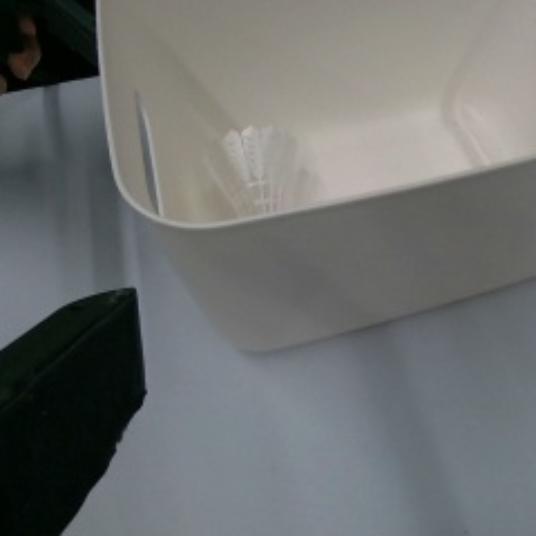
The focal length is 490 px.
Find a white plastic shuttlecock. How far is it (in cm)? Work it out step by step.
Pixel: (255, 170)
Edges: (215, 176), (301, 164)
Size in pixels = √((301 - 215)² + (176 - 164)²) = 87 px
Actual size ≈ 6.3 cm
Distance from the camera = focal length · actual size / size in pixels = 490 · 6.3 / 87 = 35.5 cm
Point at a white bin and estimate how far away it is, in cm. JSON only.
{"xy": [483, 117], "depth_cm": 37.7}
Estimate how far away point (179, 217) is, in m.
0.259
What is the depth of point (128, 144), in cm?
20.3
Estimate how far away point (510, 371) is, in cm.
29.2
